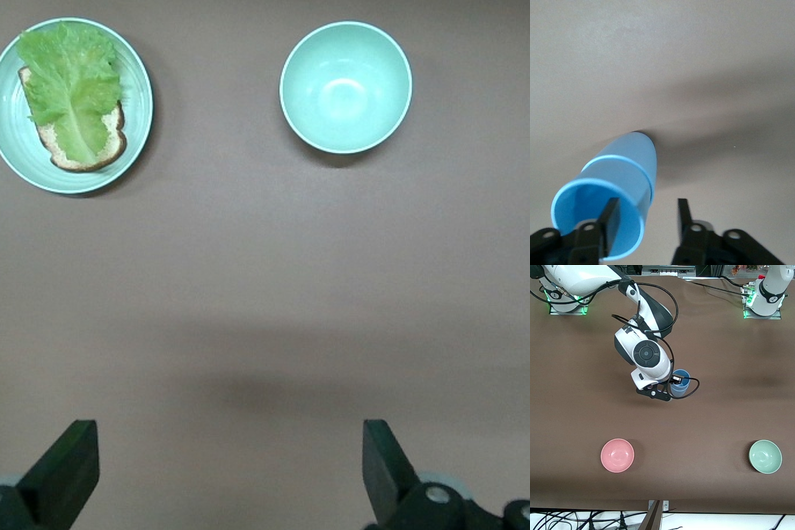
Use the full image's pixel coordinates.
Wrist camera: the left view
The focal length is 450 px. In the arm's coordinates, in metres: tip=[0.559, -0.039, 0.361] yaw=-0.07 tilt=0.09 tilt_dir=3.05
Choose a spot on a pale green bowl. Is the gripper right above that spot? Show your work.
Pale green bowl: at (346, 87)
Spot straight below the gripper: (278, 285)
Gap right in the picture ≈ 0.079 m
Gap up in the picture ≈ 0.224 m
Picture right, in the arm's axes = (cos(yaw), sin(yaw)) = (cos(-0.07), sin(-0.07)) = (0.998, -0.070)
Picture up, in the arm's axes = (-sin(yaw), cos(yaw)) = (0.070, 0.998)
Move = gap right × picture right + gap up × picture up = 0.079 × (0.998, -0.070) + 0.224 × (0.070, 0.998) = (0.095, 0.218) m
Goal = tip + move = (0.559, -0.039) + (0.095, 0.218) = (0.654, 0.179) m
Length of the move = √(0.095² + 0.218²) = 0.238 m
Lined up (within 0.02 m)? 0.238 ≥ 0.02, so no
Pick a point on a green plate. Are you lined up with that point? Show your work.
Green plate: at (135, 139)
Spot straight below the gripper: (278, 285)
Gap right in the picture ≈ -0.167 m
Gap up in the picture ≈ 0.175 m
Picture right, in the arm's axes = (cos(yaw), sin(yaw)) = (cos(-0.07), sin(-0.07)) = (0.998, -0.070)
Picture up, in the arm's axes = (-sin(yaw), cos(yaw)) = (0.070, 0.998)
Move = gap right × picture right + gap up × picture up = -0.167 × (0.998, -0.070) + 0.175 × (0.070, 0.998) = (-0.154, 0.186) m
Goal = tip + move = (0.559, -0.039) + (-0.154, 0.186) = (0.405, 0.147) m
Length of the move = √((-0.154)² + 0.186²) = 0.241 m
Lined up (within 0.02 m)? 0.241 ≥ 0.02, so no
